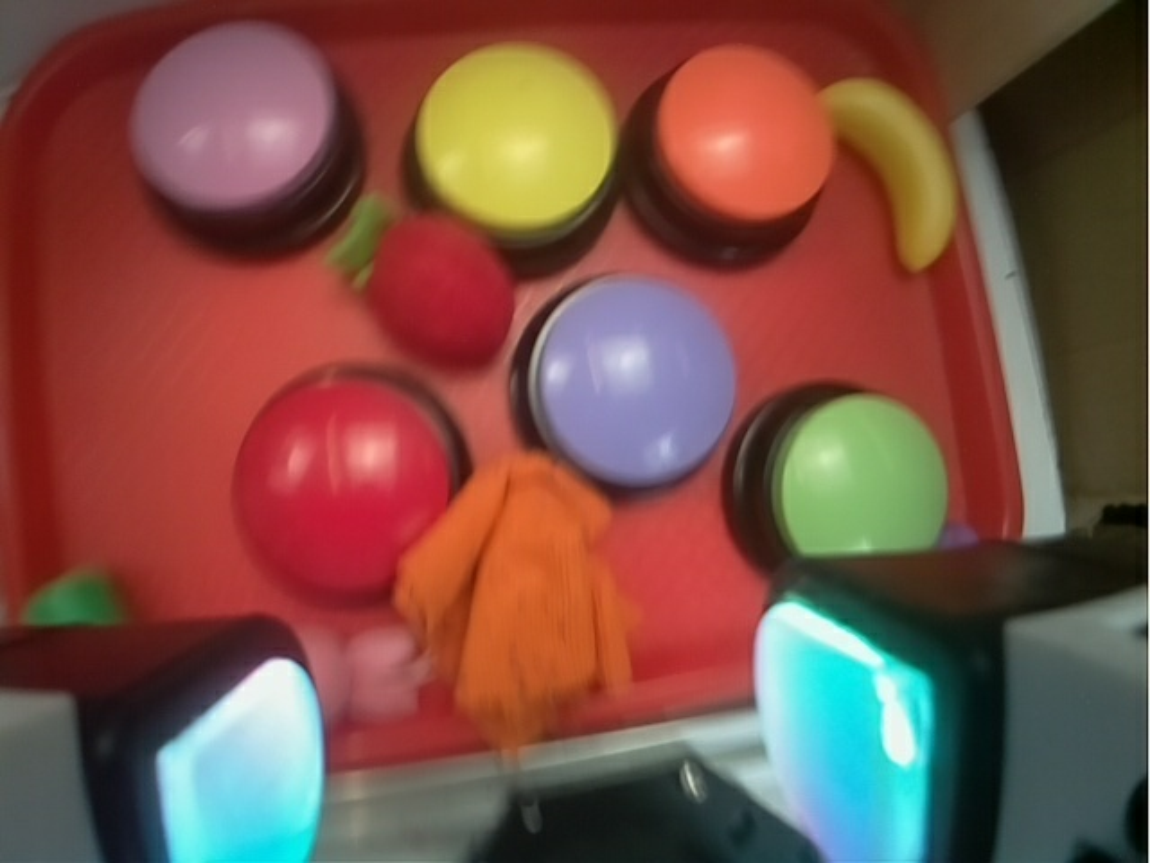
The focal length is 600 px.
**Is the yellow dome button @ x=516, y=121 less than 0.03 meters wide from edge to edge? Reply YES or NO.**
NO.

**Which way along the image's horizontal axis does the orange dome button @ x=744, y=139 need to go to meet the yellow dome button @ x=516, y=121? Reply with left or right.**
Left.

